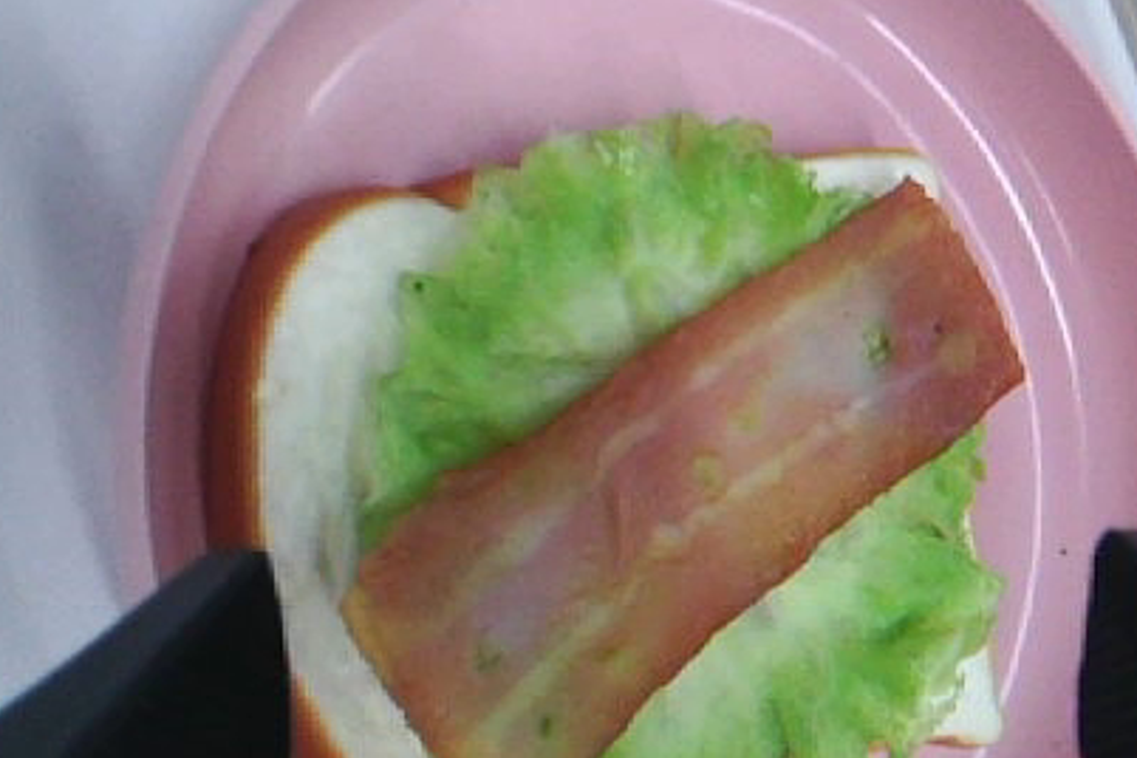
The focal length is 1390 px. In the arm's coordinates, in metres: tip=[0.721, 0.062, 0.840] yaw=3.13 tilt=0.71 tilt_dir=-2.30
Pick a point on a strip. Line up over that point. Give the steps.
Strip: pixel (564, 572)
Spot straight below the gripper: (371, 581)
Error right in the picture: about 0.027 m
Error up in the picture: about 0.001 m
Picture right, in the arm's axes = (cos(yaw), sin(yaw)) = (cos(3.13), sin(3.13)) = (-1.000, 0.012)
Picture up, in the arm's axes = (-sin(yaw), cos(yaw)) = (-0.012, -1.000)
Move = error right * picture right + error up * picture up = 0.027 * (-1.000, 0.012) + 0.001 * (-0.012, -1.000) = (-0.027, -0.001) m
New position = tip + move = (0.721, 0.062) + (-0.027, -0.001) = (0.694, 0.061) m
Length of the move = sqrt((-0.027)^2 + (-0.001)^2) = 0.027 m
Lined up already (within 0.02 m)? 0.027 >= 0.02, so no
